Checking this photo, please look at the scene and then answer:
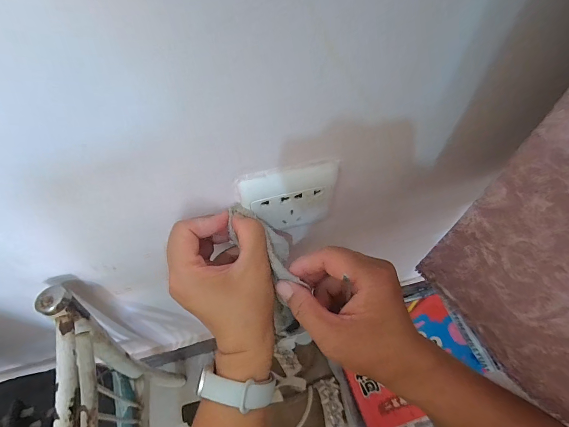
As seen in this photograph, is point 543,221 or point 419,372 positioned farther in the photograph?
point 419,372

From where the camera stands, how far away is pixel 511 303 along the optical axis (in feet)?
0.694

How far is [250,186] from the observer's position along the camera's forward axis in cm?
23.5

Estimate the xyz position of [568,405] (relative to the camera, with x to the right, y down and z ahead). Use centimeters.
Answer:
(19.9, 13.4, 20.9)

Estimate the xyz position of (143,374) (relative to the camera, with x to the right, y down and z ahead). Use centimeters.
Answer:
(-22.5, 25.6, 47.5)

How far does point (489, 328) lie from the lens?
0.804 ft

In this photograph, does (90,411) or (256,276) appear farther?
(90,411)

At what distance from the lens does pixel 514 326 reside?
0.704 ft

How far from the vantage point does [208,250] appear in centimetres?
26.9

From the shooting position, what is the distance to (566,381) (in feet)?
0.645

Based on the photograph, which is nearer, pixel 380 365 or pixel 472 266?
pixel 380 365

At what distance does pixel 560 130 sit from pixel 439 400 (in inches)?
7.02

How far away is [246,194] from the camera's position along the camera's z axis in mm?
240

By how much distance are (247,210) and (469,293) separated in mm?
201

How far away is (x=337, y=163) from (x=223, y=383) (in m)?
0.185

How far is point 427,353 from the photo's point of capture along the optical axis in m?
0.210

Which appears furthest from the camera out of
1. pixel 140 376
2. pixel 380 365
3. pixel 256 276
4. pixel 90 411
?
pixel 140 376

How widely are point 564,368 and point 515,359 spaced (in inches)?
1.66

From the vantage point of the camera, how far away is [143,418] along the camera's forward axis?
0.440 metres

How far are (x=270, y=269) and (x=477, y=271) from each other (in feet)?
0.534

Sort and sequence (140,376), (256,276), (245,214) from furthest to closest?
(140,376) > (245,214) > (256,276)

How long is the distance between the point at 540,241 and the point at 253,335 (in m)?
0.195

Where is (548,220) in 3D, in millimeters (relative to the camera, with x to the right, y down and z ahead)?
(147, 4, 166)
